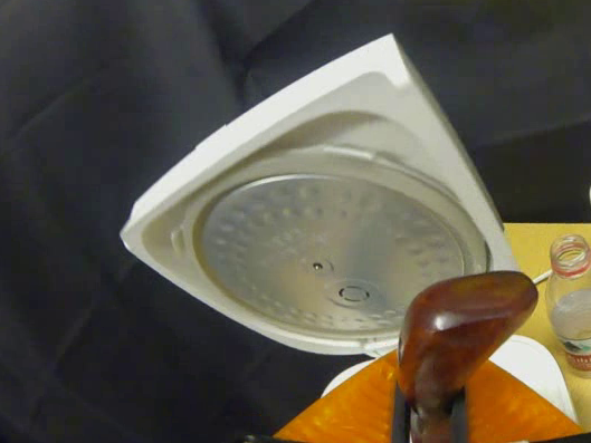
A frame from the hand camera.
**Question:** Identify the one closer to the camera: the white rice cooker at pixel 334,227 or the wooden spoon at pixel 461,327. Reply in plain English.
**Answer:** I'd say the wooden spoon.

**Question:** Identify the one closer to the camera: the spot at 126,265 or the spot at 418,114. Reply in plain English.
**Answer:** I'd say the spot at 418,114.

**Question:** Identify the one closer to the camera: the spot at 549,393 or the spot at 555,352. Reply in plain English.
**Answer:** I'd say the spot at 549,393.

